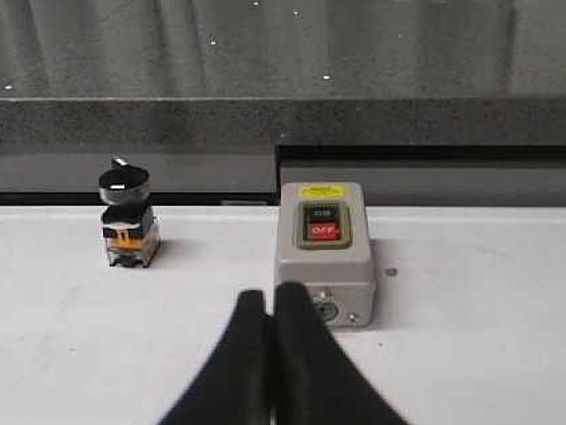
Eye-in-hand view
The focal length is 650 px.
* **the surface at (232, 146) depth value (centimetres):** 53.2
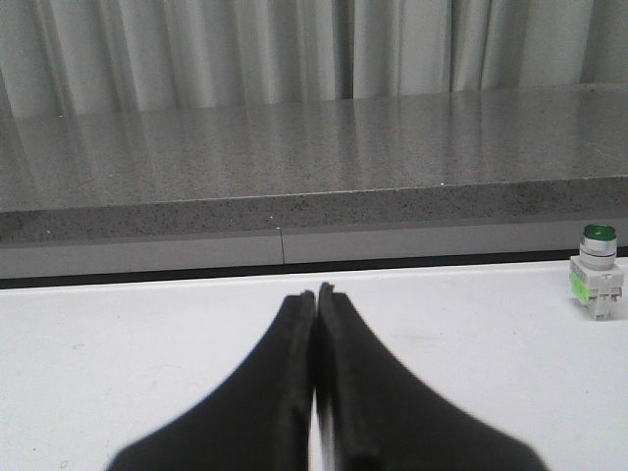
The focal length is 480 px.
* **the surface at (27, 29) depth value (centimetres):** 102.1
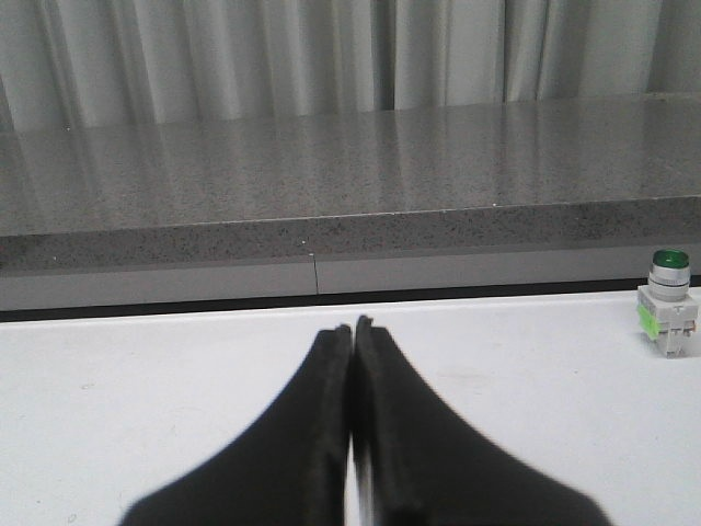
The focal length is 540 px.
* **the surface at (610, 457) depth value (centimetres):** 34.2
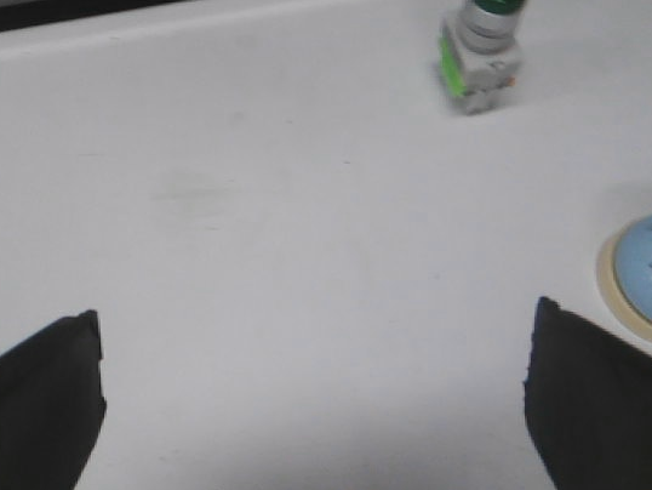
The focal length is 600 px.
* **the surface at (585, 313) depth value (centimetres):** 30.3
